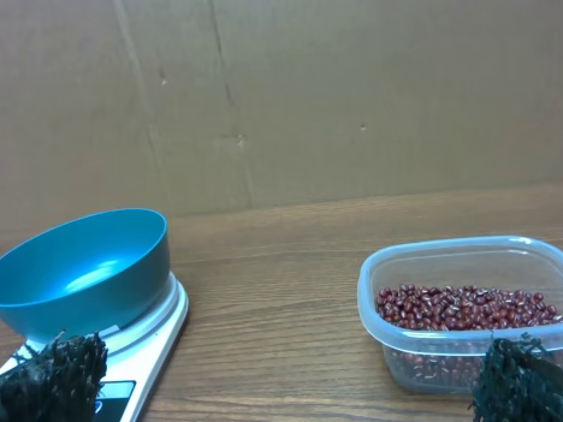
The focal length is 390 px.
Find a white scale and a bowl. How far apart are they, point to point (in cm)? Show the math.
White scale: pixel (140, 343), depth ≈ 35.2 cm
Bowl: pixel (507, 263), depth ≈ 32.7 cm
Offset in the image plane ≈ 32.7 cm
Depth offset = 35.2 - 32.7 = 2.5 cm
Total distance = √(offset in the image plane² + depth offset²) = √(32.7² + 2.5²) = 32.8 cm
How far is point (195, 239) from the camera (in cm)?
58.0
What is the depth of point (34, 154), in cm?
66.7
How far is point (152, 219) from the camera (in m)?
0.419
